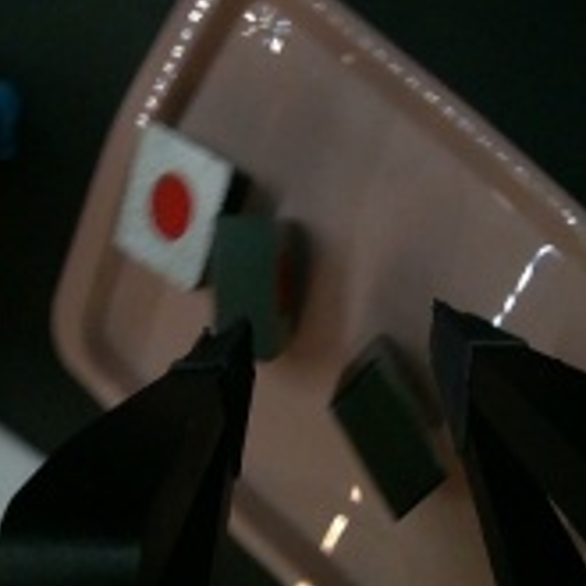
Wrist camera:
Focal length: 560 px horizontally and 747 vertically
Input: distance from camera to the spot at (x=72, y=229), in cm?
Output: 25.7
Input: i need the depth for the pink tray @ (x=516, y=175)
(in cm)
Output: 20.6
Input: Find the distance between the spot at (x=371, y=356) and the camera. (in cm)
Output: 20.8
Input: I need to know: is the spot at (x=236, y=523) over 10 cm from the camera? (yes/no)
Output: Yes.
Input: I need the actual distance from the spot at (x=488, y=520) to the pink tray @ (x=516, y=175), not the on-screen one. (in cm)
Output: 12.1
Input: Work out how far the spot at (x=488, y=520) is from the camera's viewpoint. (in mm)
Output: 117
